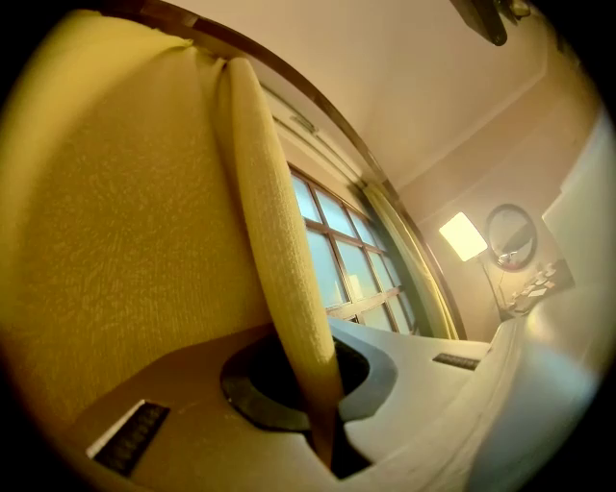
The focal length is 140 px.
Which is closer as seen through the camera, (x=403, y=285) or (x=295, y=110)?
(x=295, y=110)

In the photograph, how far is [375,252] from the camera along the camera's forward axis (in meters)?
0.82

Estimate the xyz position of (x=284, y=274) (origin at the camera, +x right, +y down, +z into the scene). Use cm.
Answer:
(-1.0, 1.4, 6.4)

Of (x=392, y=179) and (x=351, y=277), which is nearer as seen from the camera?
(x=351, y=277)

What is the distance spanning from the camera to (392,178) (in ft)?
5.96

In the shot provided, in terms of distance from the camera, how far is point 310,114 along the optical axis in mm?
676

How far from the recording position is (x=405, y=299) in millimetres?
826

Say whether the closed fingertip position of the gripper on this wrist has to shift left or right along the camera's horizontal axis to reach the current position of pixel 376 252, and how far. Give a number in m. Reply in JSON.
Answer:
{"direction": "right", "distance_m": 0.419}

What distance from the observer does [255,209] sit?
2.65 inches

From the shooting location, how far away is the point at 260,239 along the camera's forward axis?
66 millimetres

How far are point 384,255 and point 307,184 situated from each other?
716mm

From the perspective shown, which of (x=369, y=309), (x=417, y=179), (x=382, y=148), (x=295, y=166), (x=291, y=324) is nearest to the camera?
(x=291, y=324)

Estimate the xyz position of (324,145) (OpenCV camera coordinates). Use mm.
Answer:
(124, -673, 873)

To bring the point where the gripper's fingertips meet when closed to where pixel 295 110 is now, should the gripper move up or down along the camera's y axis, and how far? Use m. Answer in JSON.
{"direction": "up", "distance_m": 0.802}

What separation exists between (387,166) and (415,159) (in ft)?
1.59

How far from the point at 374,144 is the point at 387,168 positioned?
1.523 feet

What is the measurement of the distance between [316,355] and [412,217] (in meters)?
2.37

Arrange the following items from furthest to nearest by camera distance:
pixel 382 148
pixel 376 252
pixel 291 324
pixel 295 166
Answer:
pixel 382 148
pixel 376 252
pixel 295 166
pixel 291 324

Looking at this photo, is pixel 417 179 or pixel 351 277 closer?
pixel 351 277

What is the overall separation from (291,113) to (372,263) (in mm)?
934

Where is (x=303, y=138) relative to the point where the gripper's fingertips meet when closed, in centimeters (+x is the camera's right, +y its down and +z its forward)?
(-2.7, -72.5, 69.4)

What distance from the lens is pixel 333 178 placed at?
1.04 meters

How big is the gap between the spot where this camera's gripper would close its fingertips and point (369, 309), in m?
0.43

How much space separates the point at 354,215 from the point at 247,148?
903 millimetres

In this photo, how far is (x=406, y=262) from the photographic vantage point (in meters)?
0.92

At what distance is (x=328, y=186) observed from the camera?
0.81m

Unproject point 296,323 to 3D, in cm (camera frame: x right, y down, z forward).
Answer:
(-0.4, 3.6, 6.1)
